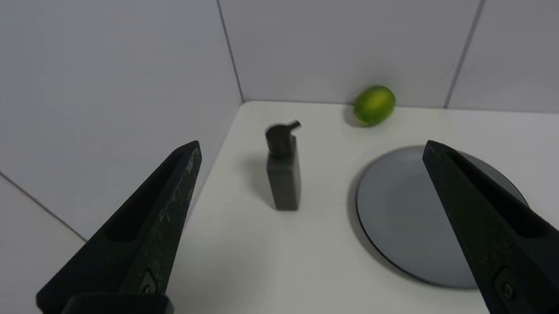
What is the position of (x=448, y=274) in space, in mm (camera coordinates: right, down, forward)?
(204, 142, 365)

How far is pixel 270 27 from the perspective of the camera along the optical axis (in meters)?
0.52

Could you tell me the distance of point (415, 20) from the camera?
461 millimetres

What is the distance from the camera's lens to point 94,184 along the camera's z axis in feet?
1.05

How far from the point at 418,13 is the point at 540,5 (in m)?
0.16

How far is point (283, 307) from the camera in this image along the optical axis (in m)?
0.37

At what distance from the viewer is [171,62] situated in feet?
1.36

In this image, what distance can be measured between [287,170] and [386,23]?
0.969 ft

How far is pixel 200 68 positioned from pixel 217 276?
0.31 meters

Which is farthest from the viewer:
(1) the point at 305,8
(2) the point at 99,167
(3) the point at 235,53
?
(3) the point at 235,53

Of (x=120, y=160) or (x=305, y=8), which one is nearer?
(x=120, y=160)

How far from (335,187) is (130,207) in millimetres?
413

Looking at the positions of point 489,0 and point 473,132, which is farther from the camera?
point 473,132

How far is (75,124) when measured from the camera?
29.1cm

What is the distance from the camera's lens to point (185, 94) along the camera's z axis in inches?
17.75

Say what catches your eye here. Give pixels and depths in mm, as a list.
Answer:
- bottle (282, 174): 381 mm

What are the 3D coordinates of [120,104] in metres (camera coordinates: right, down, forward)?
(-0.176, -0.058, 0.340)

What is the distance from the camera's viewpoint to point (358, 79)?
0.56 metres
